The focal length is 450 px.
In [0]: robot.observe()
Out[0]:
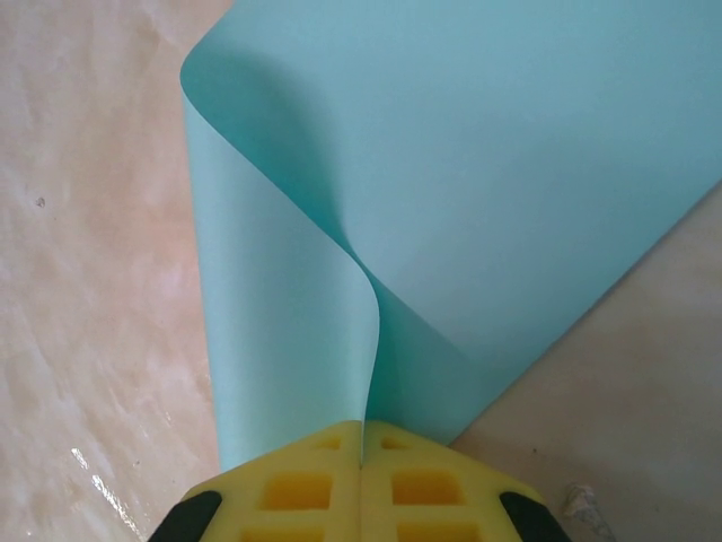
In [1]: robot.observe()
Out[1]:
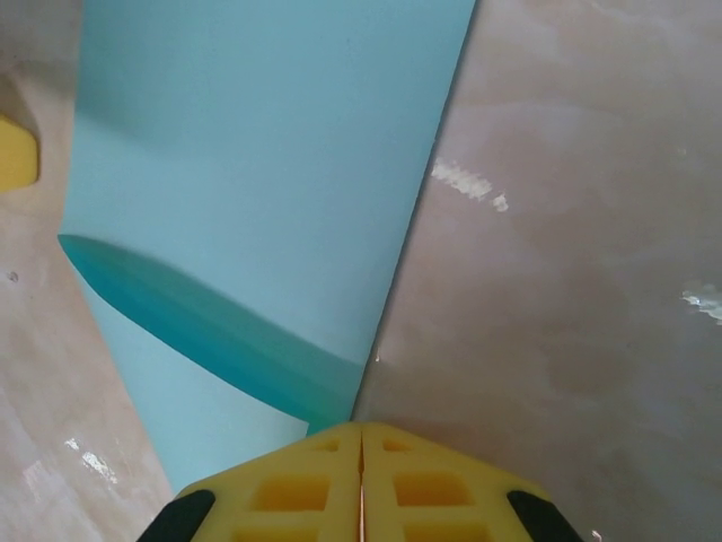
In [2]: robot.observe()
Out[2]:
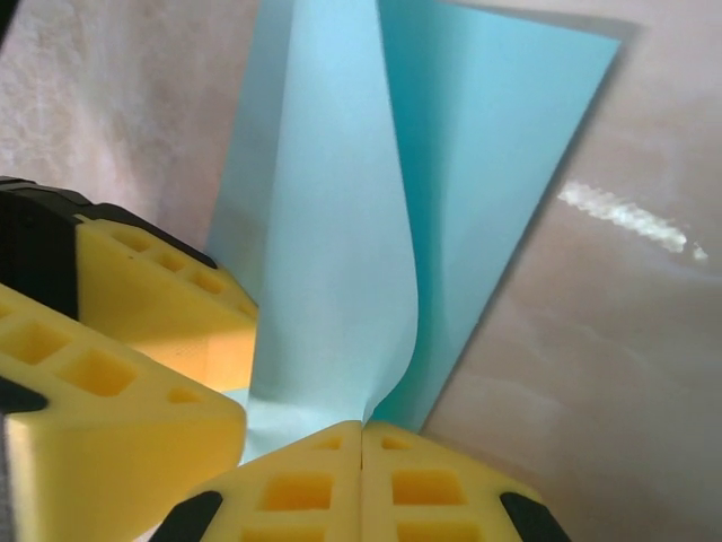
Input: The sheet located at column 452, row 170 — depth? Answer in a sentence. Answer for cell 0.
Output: Judging by eye, the sheet located at column 452, row 170 is 0.079 m from the camera.
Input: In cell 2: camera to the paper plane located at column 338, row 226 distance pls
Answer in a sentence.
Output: Looking through the camera, the paper plane located at column 338, row 226 is about 0.100 m away.
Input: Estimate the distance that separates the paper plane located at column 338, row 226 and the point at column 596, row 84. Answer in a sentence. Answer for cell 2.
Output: Going straight from the paper plane located at column 338, row 226 to the point at column 596, row 84 covers 0.056 m.
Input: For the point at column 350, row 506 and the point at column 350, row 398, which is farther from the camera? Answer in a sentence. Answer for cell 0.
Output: From the camera's viewpoint, the farther of the point at column 350, row 506 and the point at column 350, row 398 is the point at column 350, row 398.
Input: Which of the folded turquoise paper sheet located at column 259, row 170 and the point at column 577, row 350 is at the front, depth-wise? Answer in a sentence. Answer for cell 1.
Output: The folded turquoise paper sheet located at column 259, row 170 and the point at column 577, row 350 differ in depth, and the closer of them is the point at column 577, row 350.
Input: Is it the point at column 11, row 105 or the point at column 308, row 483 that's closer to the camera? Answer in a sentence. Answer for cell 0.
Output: Of the point at column 11, row 105 and the point at column 308, row 483, nearest the camera position is the point at column 308, row 483.
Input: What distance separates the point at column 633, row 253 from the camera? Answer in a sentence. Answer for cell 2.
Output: The camera depth at the point at column 633, row 253 is 0.065 m.
